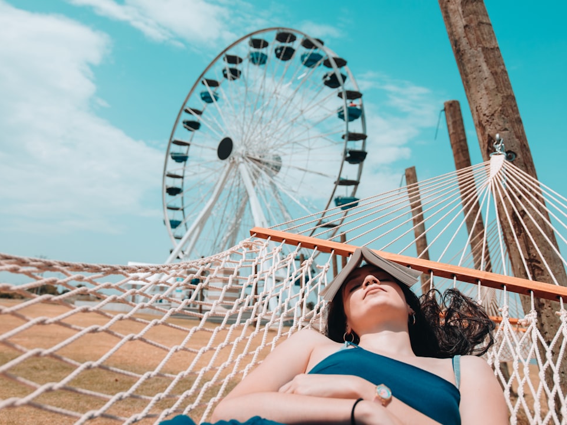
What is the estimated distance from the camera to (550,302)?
215 centimetres

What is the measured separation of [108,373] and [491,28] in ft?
12.9

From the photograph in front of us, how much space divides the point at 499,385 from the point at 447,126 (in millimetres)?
4312

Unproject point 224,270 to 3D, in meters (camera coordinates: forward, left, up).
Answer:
(1.91, 0.22, -0.22)

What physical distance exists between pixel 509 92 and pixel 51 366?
167 inches

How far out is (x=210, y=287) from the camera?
69.3 inches

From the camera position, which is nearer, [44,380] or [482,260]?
[482,260]

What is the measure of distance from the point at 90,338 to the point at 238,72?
363 inches

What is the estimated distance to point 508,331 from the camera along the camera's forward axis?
1.50 m

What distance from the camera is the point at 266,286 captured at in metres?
2.03

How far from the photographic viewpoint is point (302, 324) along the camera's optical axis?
1.76m

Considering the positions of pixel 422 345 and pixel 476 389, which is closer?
pixel 476 389

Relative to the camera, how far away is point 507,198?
2277mm

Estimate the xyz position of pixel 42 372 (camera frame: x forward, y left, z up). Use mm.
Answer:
(4137, 1985, -1318)

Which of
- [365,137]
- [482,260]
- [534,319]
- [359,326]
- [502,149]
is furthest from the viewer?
[365,137]

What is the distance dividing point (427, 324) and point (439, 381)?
0.33m

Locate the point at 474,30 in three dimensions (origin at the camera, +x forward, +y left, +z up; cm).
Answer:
(256, -99, 94)

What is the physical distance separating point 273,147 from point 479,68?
10338mm

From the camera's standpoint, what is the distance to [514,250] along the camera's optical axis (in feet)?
7.54

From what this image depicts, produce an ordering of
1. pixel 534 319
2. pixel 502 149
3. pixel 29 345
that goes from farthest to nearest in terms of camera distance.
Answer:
pixel 29 345 → pixel 502 149 → pixel 534 319

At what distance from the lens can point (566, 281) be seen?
2126 mm

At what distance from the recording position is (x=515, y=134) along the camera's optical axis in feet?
7.90

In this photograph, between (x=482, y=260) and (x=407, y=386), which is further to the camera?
(x=482, y=260)
